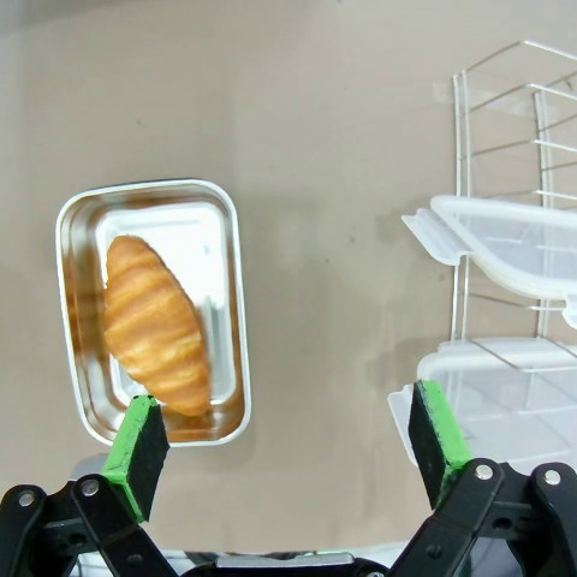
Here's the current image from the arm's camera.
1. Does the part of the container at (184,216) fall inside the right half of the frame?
No.
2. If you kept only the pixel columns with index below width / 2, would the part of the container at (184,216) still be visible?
Yes.
